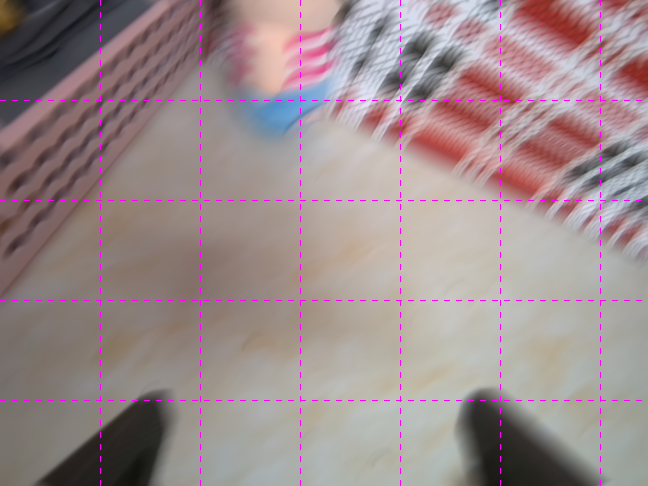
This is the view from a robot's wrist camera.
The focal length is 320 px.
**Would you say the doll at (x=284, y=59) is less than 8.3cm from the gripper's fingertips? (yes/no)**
No

